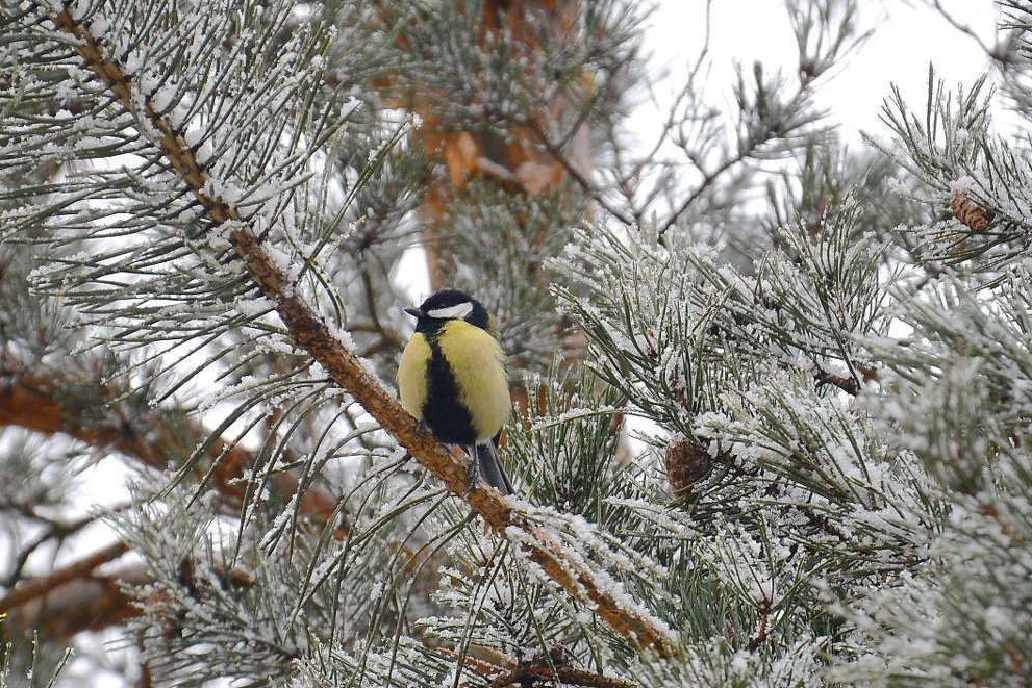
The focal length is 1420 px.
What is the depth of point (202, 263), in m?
0.692
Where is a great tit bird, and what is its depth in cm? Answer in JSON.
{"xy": [457, 381], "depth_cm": 91.6}
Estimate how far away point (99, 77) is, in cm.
65.6
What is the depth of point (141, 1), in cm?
66.1
